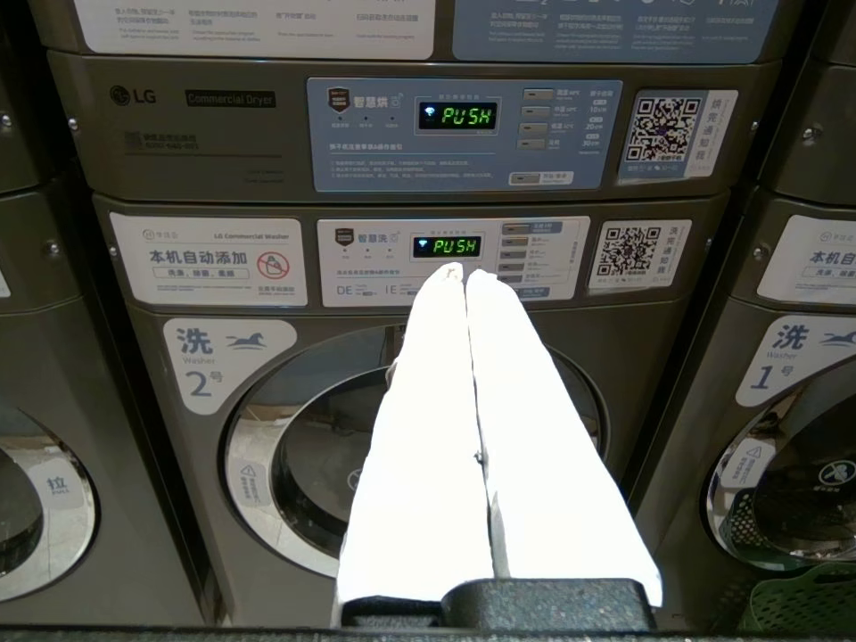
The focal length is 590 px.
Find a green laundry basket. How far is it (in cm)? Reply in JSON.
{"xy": [848, 598], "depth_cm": 106.4}
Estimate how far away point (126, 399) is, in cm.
76.4
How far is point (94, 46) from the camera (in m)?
0.475
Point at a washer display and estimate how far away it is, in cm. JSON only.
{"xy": [816, 471], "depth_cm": 86.3}
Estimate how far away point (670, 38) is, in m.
0.504
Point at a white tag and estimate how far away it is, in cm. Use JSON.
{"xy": [201, 259], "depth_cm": 59.8}
